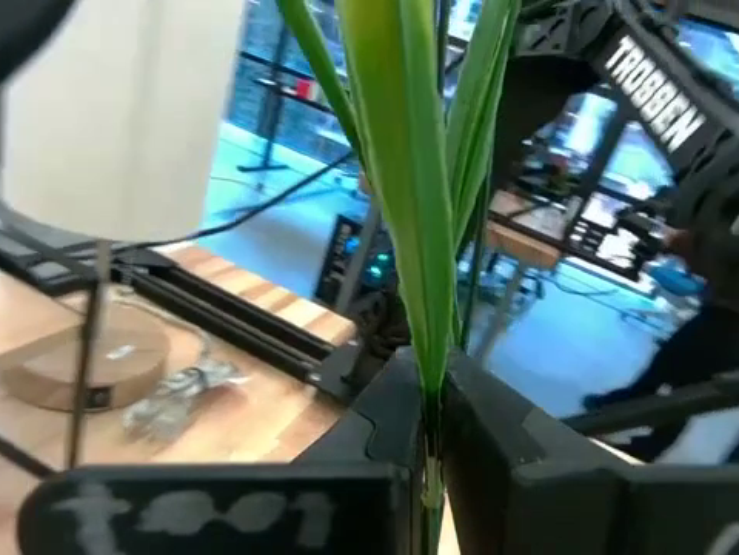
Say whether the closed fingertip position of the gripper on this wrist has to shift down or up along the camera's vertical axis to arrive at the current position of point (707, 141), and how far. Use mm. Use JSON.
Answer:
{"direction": "up", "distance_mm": 92}

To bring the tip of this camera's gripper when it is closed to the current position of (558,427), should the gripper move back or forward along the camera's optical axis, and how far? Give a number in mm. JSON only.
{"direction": "back", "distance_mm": 41}

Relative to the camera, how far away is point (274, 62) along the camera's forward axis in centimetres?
467.7

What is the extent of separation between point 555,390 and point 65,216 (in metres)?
2.49

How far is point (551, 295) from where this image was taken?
3.83 metres

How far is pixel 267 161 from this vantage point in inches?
180.59

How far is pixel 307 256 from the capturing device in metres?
3.13

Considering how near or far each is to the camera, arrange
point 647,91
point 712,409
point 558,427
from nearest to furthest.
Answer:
point 558,427
point 647,91
point 712,409

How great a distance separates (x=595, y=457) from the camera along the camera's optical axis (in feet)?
0.20

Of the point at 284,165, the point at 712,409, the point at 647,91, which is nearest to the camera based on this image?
the point at 647,91

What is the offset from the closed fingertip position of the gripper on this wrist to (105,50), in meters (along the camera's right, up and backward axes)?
(-0.187, 0.169, -0.222)

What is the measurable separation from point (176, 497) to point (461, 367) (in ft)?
0.21

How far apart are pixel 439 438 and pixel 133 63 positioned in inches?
13.50

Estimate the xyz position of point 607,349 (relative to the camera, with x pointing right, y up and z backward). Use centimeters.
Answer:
(156.4, -47.0, -321.0)

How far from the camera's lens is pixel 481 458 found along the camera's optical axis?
0.224ft

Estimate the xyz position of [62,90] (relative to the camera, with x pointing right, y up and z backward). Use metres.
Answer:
(-0.207, 0.126, -0.342)

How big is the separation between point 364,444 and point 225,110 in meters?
0.40

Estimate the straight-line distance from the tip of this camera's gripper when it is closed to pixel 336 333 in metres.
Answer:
0.60

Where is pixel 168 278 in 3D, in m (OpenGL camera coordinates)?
(-0.268, -0.001, -0.674)

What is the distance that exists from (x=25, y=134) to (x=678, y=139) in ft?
1.40

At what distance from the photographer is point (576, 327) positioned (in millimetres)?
3390

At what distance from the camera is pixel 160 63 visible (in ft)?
1.12

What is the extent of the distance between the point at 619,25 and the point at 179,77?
0.981 feet

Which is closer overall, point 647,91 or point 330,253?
point 647,91

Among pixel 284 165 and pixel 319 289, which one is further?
pixel 284 165

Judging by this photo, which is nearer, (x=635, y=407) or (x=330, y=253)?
(x=635, y=407)

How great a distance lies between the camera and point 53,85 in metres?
0.34
